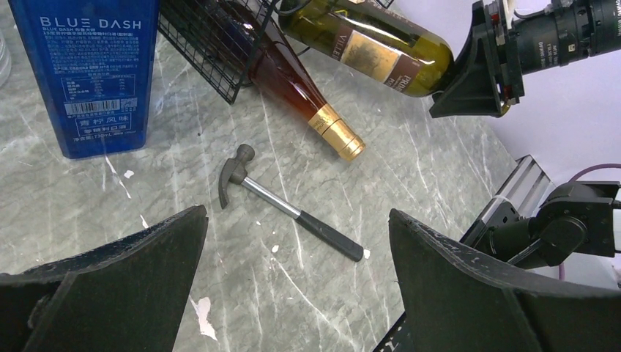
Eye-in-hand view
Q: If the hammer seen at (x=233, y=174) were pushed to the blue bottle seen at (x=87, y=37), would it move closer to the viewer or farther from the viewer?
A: closer
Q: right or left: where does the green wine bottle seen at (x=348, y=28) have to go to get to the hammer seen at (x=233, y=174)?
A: left
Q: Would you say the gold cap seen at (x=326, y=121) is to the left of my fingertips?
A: no
